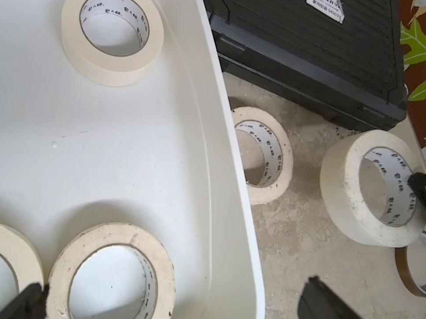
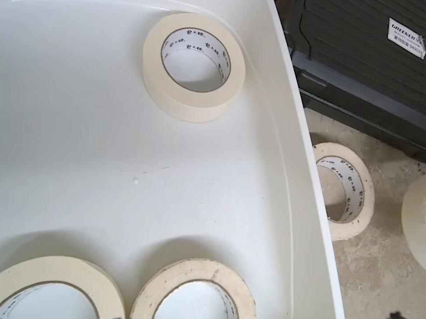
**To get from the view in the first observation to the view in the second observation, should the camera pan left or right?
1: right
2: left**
2

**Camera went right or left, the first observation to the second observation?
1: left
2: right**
1

